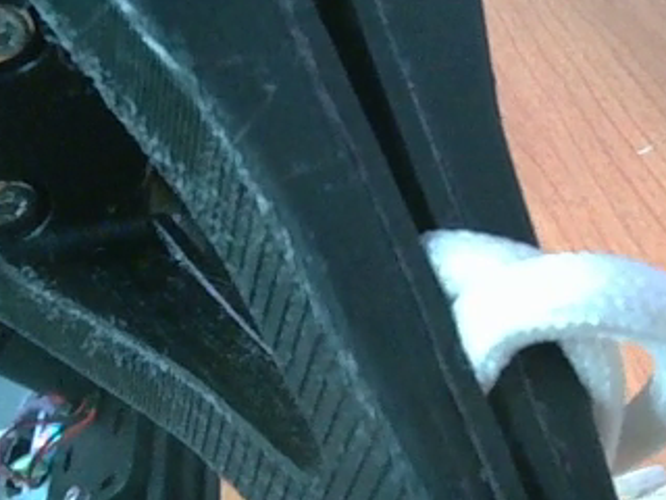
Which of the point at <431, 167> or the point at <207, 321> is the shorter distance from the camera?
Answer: The point at <431, 167>
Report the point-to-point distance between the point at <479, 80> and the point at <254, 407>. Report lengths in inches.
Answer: 1.3 inches
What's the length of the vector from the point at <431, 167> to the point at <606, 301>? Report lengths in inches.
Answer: 0.7 inches
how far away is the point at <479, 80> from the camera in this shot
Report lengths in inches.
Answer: 2.6 inches
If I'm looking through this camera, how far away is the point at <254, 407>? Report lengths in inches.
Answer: 2.7 inches
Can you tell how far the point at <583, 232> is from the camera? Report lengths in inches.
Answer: 10.8 inches
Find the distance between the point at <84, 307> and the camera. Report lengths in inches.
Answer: 3.3 inches
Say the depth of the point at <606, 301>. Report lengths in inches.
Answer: 2.0 inches
